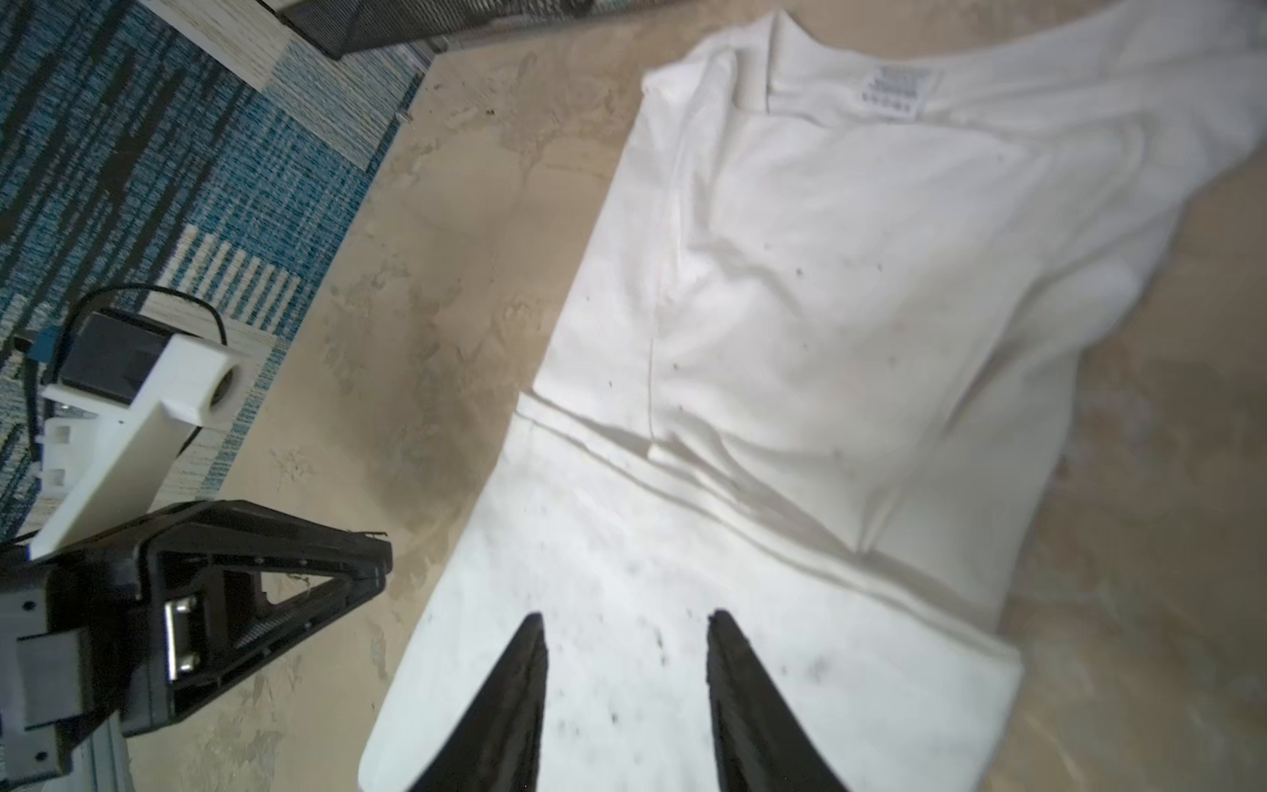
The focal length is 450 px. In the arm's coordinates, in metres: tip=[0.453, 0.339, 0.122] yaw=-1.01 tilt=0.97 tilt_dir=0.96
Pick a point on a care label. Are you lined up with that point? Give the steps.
Care label: at (895, 86)
Where the gripper would land, going straight down: (747, 620)
Error right in the image ~ 0.097 m
Error up in the image ~ 0.219 m
Image right, in the arm's axes = (cos(yaw), sin(yaw)) = (cos(-1.01), sin(-1.01)) = (0.532, -0.847)
Image up, in the arm's axes = (-sin(yaw), cos(yaw)) = (0.847, 0.532)
Move = error right * image right + error up * image up = 0.097 * (0.532, -0.847) + 0.219 * (0.847, 0.532) = (0.237, 0.034) m
Goal = tip + move = (0.453, 0.339) + (0.237, 0.034) = (0.690, 0.373) m
Length of the move = sqrt(0.237**2 + 0.034**2) = 0.239 m
Lined up (within 0.02 m)? 0.239 >= 0.02, so no
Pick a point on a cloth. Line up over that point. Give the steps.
Cloth: at (873, 240)
Where the gripper would land, going straight down: (747, 620)
Error right in the image ~ 0.073 m
Error up in the image ~ 0.144 m
Image right, in the arm's axes = (cos(yaw), sin(yaw)) = (cos(-1.01), sin(-1.01)) = (0.532, -0.847)
Image up, in the arm's axes = (-sin(yaw), cos(yaw)) = (0.847, 0.532)
Move = error right * image right + error up * image up = 0.073 * (0.532, -0.847) + 0.144 * (0.847, 0.532) = (0.161, 0.015) m
Goal = tip + move = (0.453, 0.339) + (0.161, 0.015) = (0.614, 0.354) m
Length of the move = sqrt(0.161**2 + 0.015**2) = 0.162 m
Lined up to begin with (within 0.02 m)? 0.162 >= 0.02, so no
